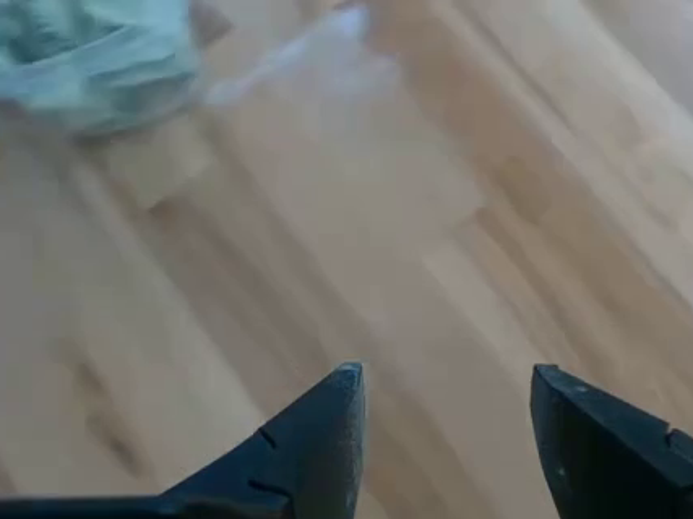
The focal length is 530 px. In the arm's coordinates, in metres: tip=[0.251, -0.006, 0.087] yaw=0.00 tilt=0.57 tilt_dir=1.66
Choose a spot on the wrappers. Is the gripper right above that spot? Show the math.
Wrappers: at (39, 65)
Where the gripper would land: (445, 393)
Offset right in the image: about -0.155 m
Offset up in the image: about 0.122 m
Image right, in the arm's axes = (cos(yaw), sin(yaw)) = (cos(0.00), sin(0.00)) = (1.000, 0.000)
Image up, in the arm's axes = (-sin(yaw), cos(yaw)) = (0.000, 1.000)
Move = offset right * image right + offset up * image up = -0.155 * (1.000, 0.000) + 0.122 * (0.000, 1.000) = (-0.155, 0.122) m
New position = tip + move = (0.251, -0.006) + (-0.155, 0.122) = (0.096, 0.116) m
Distance to move = sqrt((-0.155)^2 + 0.122^2) = 0.197 m
Lined up (within 0.02 m)? 0.197 >= 0.02, so no
